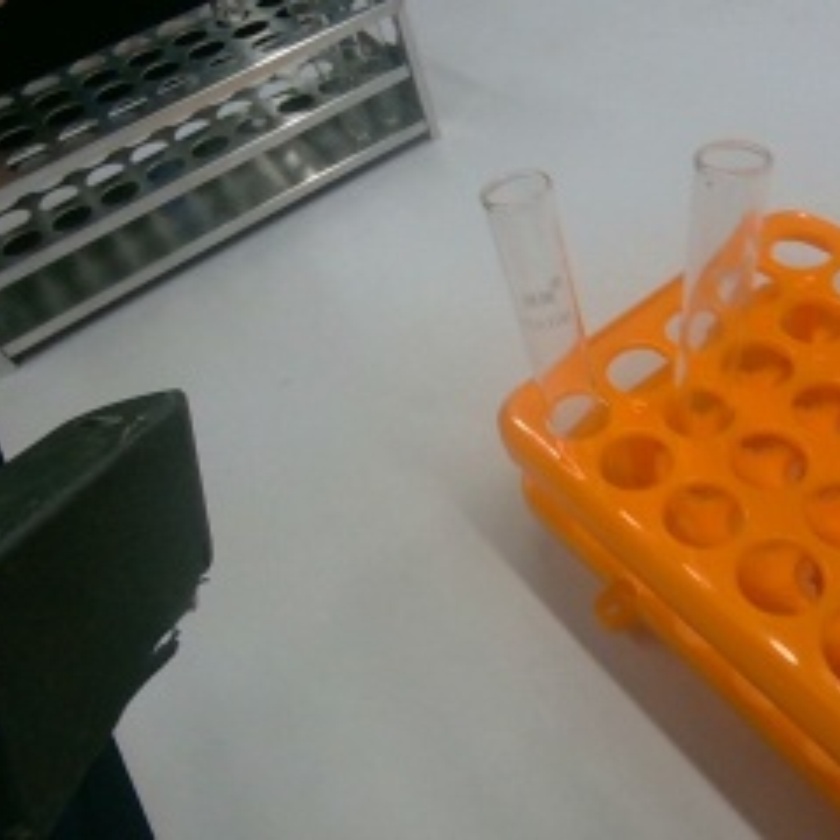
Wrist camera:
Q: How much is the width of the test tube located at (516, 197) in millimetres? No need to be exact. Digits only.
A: 13
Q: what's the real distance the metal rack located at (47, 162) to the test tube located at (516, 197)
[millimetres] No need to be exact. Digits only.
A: 252
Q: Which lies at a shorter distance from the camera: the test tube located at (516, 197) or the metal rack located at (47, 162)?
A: test tube
